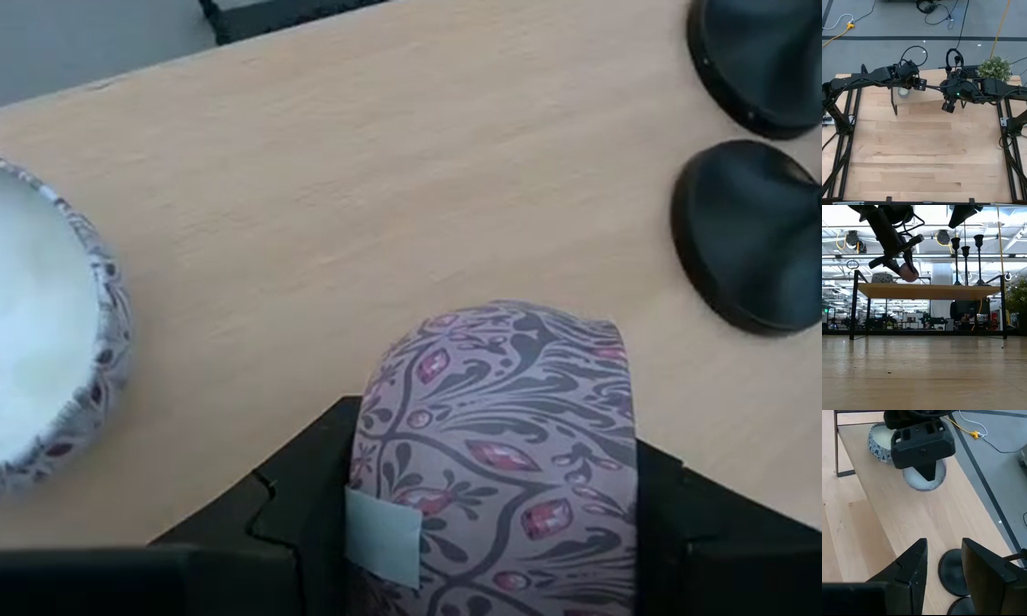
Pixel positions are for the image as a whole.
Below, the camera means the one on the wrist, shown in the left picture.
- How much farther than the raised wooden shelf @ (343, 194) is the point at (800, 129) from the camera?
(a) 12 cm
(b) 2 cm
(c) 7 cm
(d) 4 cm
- (c)
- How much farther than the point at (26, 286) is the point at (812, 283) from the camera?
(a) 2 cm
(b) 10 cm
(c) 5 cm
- (b)
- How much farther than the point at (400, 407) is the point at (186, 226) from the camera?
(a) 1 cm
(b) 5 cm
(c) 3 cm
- (b)
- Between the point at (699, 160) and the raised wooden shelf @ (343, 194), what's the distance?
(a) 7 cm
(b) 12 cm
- (b)
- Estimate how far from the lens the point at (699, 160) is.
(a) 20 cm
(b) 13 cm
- (a)
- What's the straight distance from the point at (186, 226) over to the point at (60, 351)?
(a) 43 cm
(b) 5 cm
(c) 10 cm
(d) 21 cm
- (b)
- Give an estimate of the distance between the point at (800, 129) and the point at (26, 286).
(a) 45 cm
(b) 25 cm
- (b)
